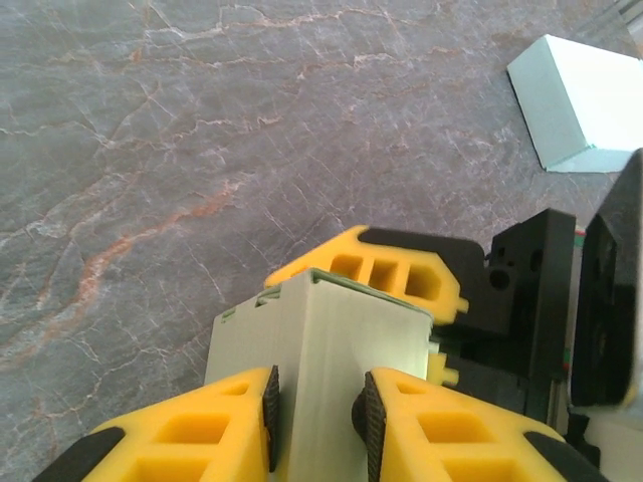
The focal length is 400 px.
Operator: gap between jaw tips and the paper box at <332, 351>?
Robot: 0.4 in
